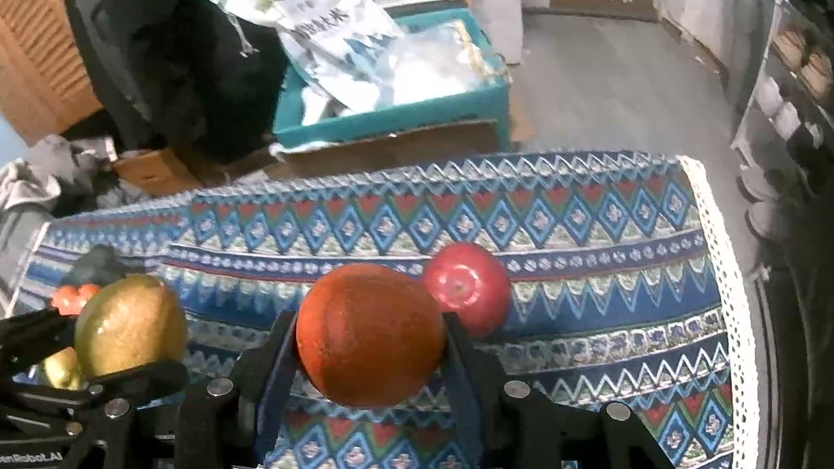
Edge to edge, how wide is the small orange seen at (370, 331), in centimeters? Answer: 4.2 centimeters
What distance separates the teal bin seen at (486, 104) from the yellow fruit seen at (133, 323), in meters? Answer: 0.473 meters
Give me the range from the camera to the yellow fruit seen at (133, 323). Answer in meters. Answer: 0.134 meters
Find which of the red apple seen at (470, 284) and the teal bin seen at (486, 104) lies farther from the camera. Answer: The teal bin
